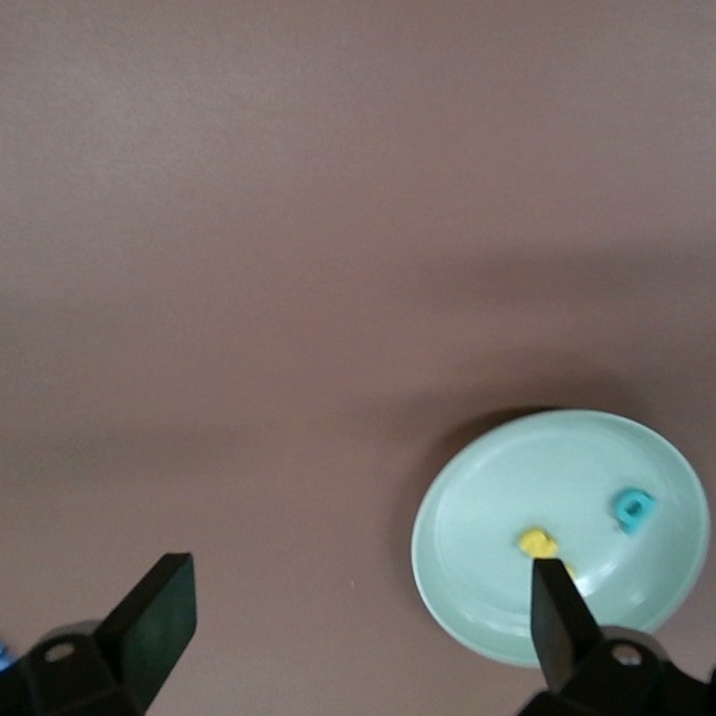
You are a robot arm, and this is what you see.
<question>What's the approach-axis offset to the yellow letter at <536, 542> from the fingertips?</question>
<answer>226 millimetres</answer>
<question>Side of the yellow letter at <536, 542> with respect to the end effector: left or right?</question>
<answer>Right</answer>
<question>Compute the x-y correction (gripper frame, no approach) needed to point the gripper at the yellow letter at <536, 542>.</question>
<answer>Right by 103 millimetres, then down by 94 millimetres</answer>
